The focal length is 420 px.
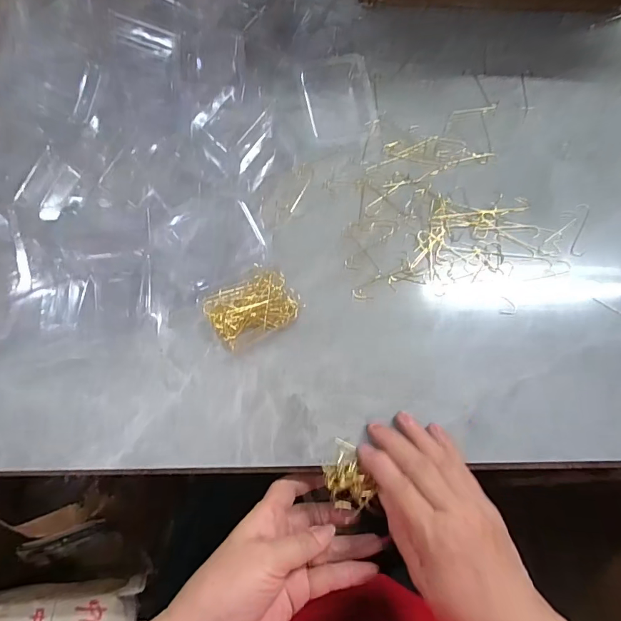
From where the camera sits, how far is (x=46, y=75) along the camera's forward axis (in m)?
0.477

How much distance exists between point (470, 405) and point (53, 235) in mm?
383

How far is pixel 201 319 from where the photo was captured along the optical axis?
365 millimetres

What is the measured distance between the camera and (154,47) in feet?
1.438

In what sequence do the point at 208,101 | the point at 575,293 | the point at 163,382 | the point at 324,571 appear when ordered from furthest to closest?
the point at 208,101, the point at 575,293, the point at 163,382, the point at 324,571

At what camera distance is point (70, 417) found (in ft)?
1.085

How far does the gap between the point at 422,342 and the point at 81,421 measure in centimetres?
28.4

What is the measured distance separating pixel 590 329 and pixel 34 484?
706 mm

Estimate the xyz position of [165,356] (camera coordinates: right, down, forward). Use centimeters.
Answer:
(-12.0, 3.8, 35.1)

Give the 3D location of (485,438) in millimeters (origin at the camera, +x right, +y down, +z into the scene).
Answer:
(138, 101, 332)

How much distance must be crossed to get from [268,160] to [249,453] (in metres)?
0.284

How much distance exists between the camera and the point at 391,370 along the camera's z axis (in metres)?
0.353

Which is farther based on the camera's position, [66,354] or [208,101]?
[208,101]

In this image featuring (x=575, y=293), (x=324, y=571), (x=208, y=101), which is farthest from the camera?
(x=208, y=101)

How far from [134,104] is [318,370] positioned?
33.2cm

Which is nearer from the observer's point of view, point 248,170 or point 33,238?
point 33,238

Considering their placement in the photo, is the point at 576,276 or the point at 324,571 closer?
the point at 324,571

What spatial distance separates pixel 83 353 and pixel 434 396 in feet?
0.952

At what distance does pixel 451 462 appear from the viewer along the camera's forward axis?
309 mm

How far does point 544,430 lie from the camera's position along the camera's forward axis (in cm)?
34.4

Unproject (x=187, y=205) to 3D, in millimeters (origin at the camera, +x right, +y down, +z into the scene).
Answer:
(-119, -102, 408)

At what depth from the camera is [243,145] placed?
0.437 metres

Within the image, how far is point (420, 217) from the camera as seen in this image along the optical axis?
0.414m
